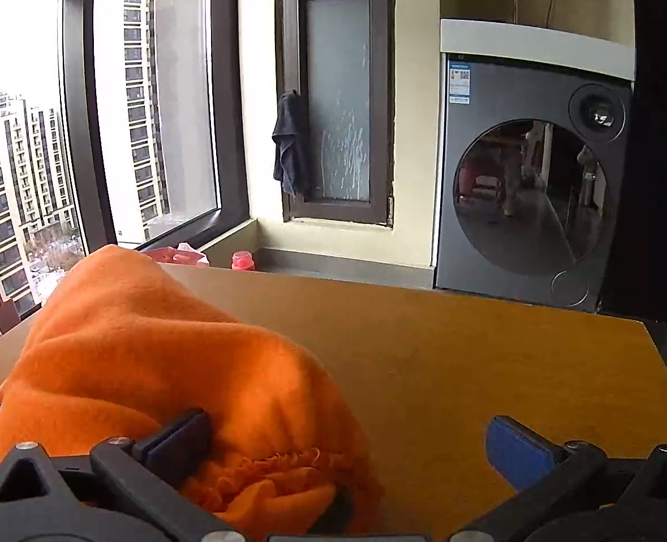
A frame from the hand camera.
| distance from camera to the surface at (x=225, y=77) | 148.9 cm |
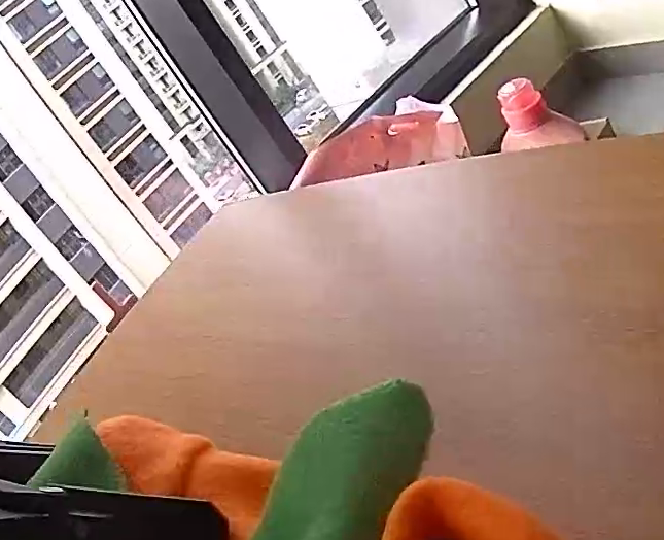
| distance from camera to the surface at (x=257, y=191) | 132.4 cm |
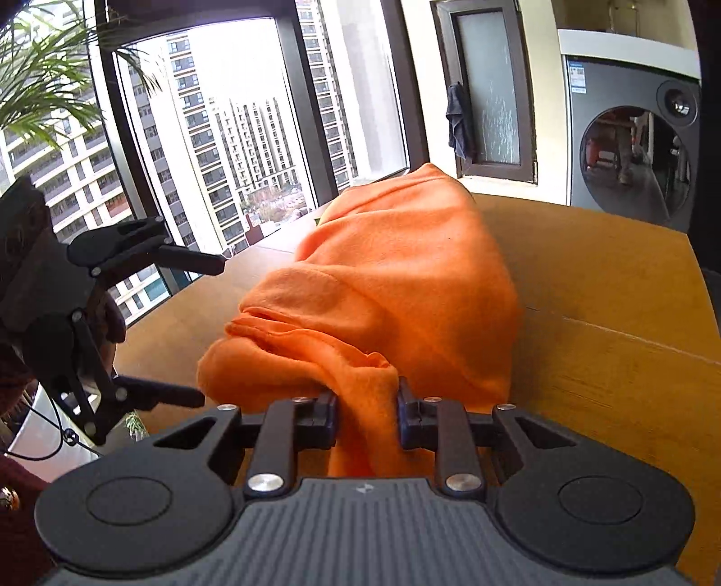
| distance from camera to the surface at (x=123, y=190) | 77.8 cm |
